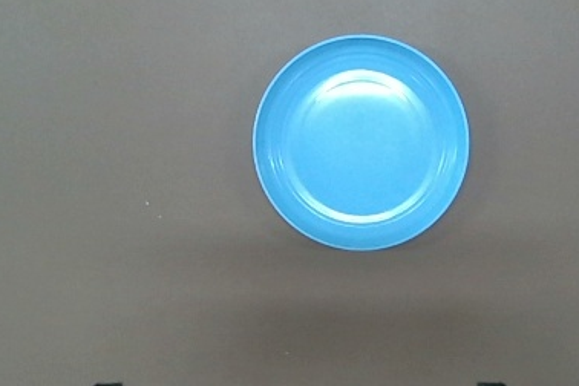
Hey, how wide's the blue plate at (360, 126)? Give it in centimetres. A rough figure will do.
20cm
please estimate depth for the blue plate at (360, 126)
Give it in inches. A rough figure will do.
22in
